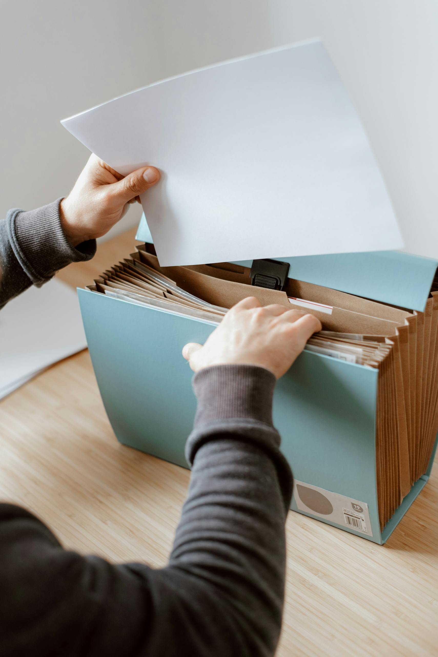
The distance from the camera to the black plastic buckle clasp is 75.2 cm.
The estimated width of the black plastic buckle clasp is 3.7 cm.
Looking at the ribbed knit cuff at (44,242) and the white sheet of paper at (248,162), the one further back is the ribbed knit cuff.
The distance between the lens and the blue-green box side at (170,405) is 77.4 cm.
